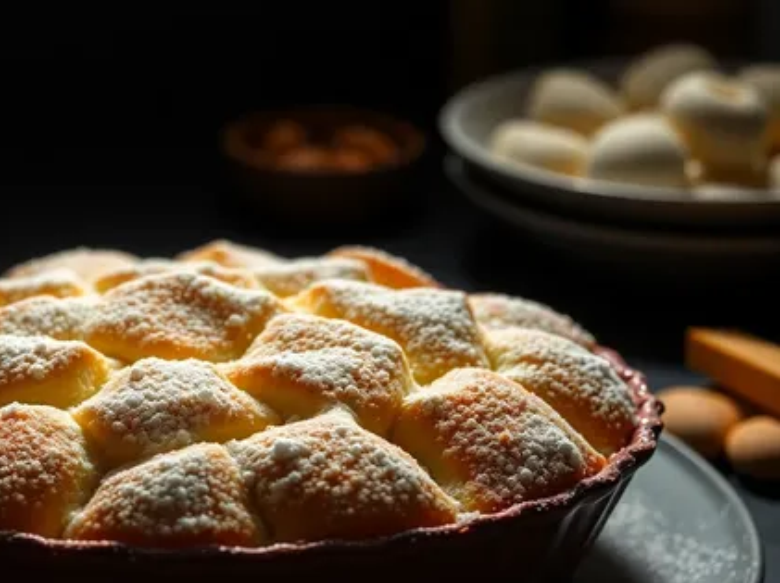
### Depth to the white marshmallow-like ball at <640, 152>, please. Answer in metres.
Looks like 0.908 metres.

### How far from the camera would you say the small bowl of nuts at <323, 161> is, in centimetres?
It's about 103.5 centimetres away.

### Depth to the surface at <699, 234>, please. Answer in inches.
35.3 inches from the camera.

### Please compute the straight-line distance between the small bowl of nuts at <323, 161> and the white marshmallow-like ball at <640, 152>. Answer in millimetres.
It comes to 172 millimetres.

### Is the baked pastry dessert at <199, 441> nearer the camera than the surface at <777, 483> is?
Yes

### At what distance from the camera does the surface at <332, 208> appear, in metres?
1.016 metres.

